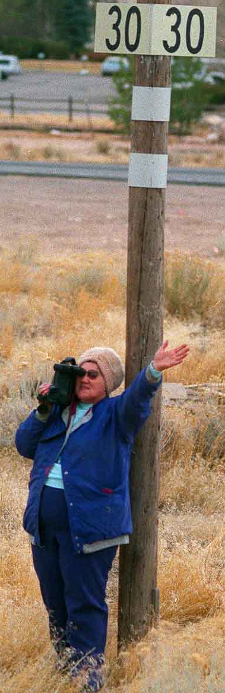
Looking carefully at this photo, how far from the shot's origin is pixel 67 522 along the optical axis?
3675 millimetres

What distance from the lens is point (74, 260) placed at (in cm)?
1208

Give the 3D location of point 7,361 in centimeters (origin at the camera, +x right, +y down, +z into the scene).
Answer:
(-78, 11, 767)

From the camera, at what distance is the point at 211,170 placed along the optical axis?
91.0ft

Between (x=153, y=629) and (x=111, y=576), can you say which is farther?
(x=111, y=576)

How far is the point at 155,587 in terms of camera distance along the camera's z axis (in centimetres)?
412

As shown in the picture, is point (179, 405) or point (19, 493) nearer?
point (19, 493)

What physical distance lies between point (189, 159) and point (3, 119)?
46.0 ft

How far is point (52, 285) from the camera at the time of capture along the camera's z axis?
10746 mm

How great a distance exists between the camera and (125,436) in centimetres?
372

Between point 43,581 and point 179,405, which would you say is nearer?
point 43,581

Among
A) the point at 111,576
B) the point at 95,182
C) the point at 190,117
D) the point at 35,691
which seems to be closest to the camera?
the point at 35,691

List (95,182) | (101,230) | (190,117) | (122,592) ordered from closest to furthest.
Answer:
(122,592) < (101,230) < (95,182) < (190,117)

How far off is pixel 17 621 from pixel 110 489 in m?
0.71

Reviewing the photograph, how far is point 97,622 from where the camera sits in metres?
3.76

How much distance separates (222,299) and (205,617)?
5.98m

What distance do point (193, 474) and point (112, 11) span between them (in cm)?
284

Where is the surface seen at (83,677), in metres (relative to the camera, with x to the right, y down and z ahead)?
(-0.10, 1.15, 3.62)

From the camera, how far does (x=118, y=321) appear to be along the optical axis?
920 centimetres

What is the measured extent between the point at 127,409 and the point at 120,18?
1429 millimetres

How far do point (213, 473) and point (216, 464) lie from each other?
0.24 meters

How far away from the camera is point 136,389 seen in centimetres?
356

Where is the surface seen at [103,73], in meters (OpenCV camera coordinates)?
(-0.59, -18.16, 69.27)
